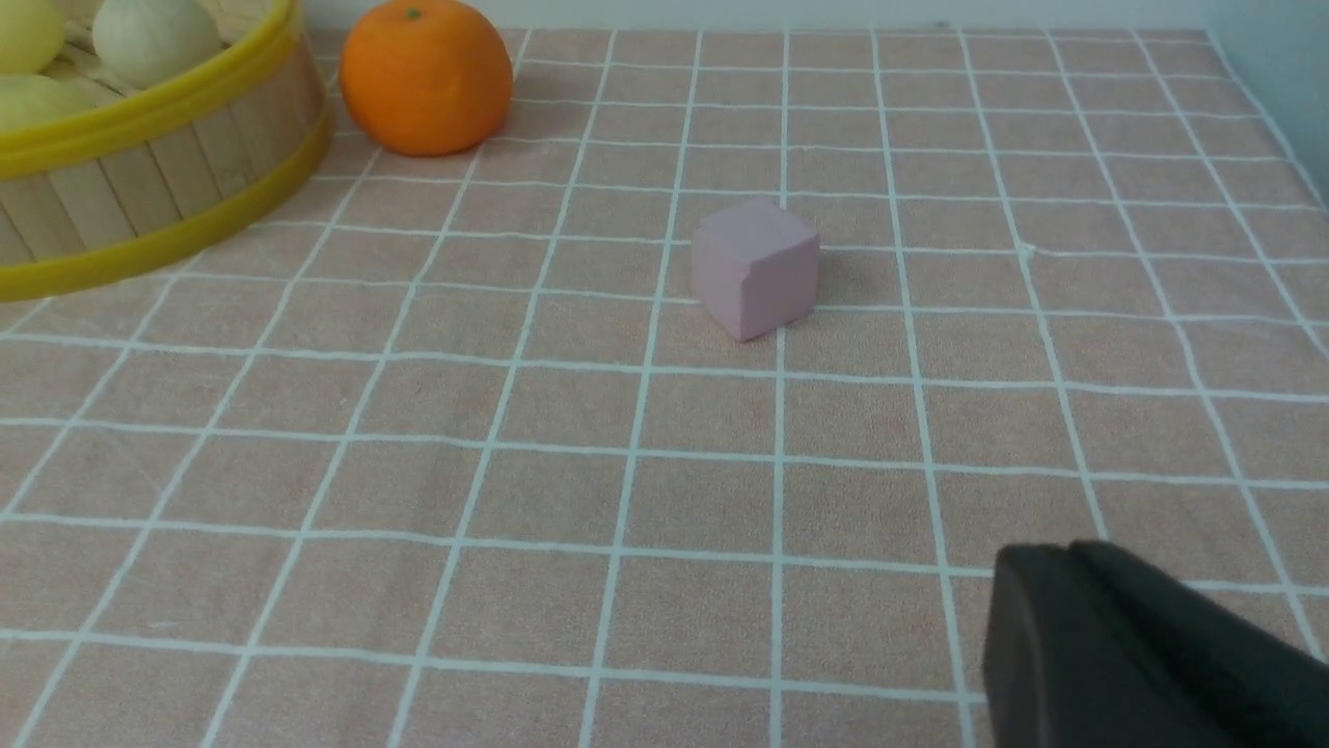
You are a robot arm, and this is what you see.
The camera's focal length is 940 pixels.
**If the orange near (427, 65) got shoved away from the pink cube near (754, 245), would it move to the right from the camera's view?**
No.

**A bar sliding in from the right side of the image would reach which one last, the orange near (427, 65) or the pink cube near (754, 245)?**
The orange.

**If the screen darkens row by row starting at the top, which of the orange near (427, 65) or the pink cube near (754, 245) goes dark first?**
The orange.

